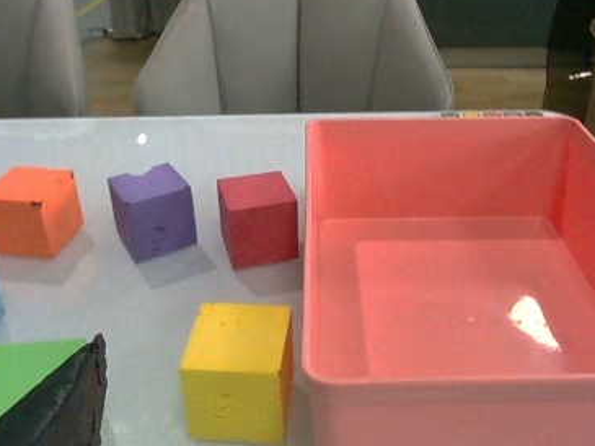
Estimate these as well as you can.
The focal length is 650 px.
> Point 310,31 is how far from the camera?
1056 mm
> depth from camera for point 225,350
395 mm
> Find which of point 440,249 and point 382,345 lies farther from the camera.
point 440,249
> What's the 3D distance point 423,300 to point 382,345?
67 mm
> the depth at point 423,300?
532 mm
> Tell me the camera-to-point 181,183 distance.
579 mm
